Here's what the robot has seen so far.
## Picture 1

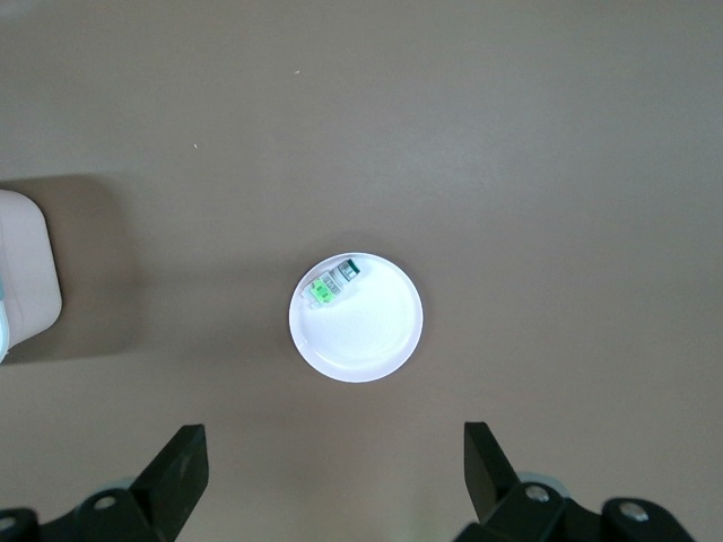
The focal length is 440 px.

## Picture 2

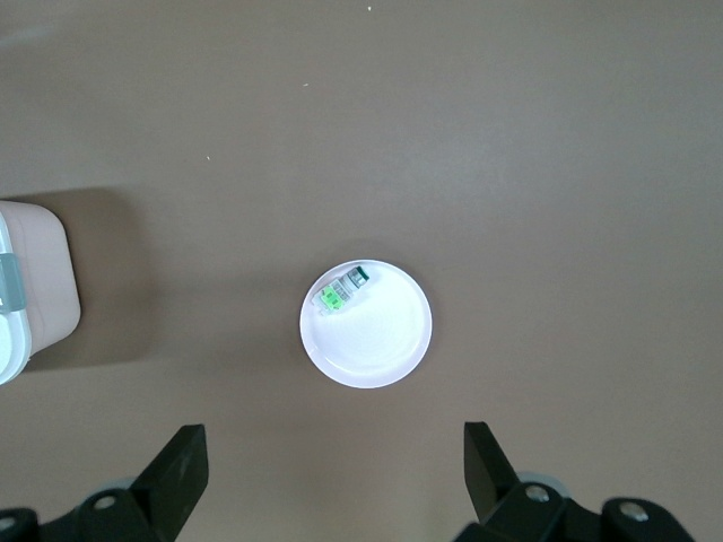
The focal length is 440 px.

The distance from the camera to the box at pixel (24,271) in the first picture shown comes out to five hundred thirty-four millimetres.
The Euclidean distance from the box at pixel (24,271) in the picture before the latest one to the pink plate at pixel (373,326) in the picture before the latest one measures four hundred forty-eight millimetres.
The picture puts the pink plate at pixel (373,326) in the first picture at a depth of six hundred twenty-two millimetres.
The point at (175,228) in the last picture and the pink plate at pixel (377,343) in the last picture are three hundred thirty-two millimetres apart.
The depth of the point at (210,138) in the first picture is five hundred eighty-four millimetres.
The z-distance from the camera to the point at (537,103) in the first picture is five hundred seventy-five millimetres.
